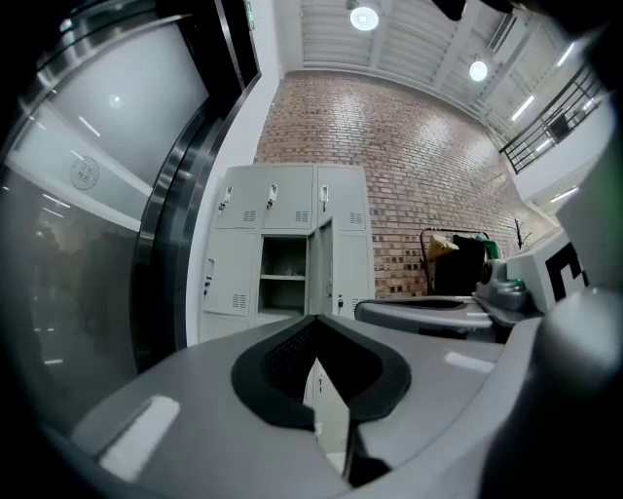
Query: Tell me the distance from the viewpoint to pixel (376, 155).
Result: Along the camera's viewing axis, pixel (376, 155) is 1.41m out.
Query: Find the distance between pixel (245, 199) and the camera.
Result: From where the picture was taken, pixel (245, 199) is about 0.79m away.
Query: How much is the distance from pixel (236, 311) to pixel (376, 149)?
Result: Going straight from pixel (236, 311) to pixel (376, 149) covers 1.98m.
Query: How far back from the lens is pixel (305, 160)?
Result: From the lens, pixel (305, 160) is about 1.36m away.
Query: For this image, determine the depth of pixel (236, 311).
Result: Pixel (236, 311) sits 0.64m from the camera.
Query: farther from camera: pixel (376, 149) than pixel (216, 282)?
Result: Yes
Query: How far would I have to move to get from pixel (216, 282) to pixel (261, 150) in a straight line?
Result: Measured point to point, pixel (216, 282) and pixel (261, 150) are 1.43m apart.
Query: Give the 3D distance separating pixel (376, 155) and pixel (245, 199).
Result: The Euclidean distance from pixel (376, 155) to pixel (245, 199) measures 1.46m.
